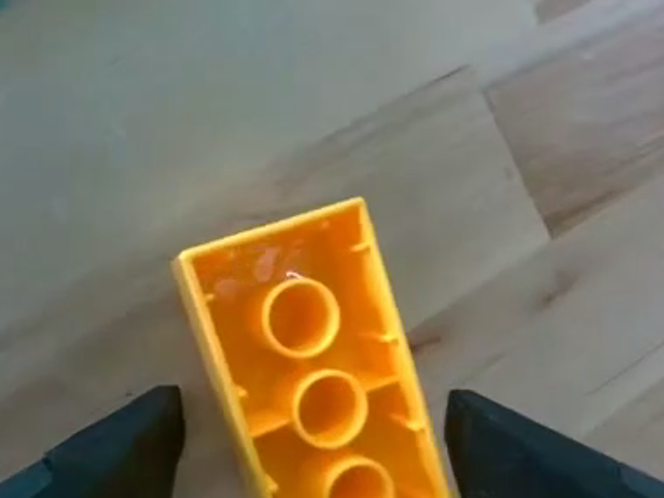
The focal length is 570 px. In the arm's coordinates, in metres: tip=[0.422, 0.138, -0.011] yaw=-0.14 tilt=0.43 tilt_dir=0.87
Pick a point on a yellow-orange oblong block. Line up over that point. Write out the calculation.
Yellow-orange oblong block: pixel (322, 428)
Where the gripper would land: (321, 418)
Offset right in the picture: about -0.004 m
Offset up in the picture: about 0.000 m
Picture right, in the arm's axes = (cos(yaw), sin(yaw)) = (cos(-0.14), sin(-0.14)) = (0.990, -0.140)
Picture up, in the arm's axes = (-sin(yaw), cos(yaw)) = (0.140, 0.990)
Move = offset right * picture right + offset up * picture up = -0.004 * (0.990, -0.140) + 0.000 * (0.140, 0.990) = (-0.004, 0.001) m
New position = tip + move = (0.422, 0.138) + (-0.004, 0.001) = (0.418, 0.139) m
Length of the move = sqrt((-0.004)^2 + 0.001^2) = 0.004 m
Lined up already (within 0.02 m)? 0.004 < 0.02, so yes
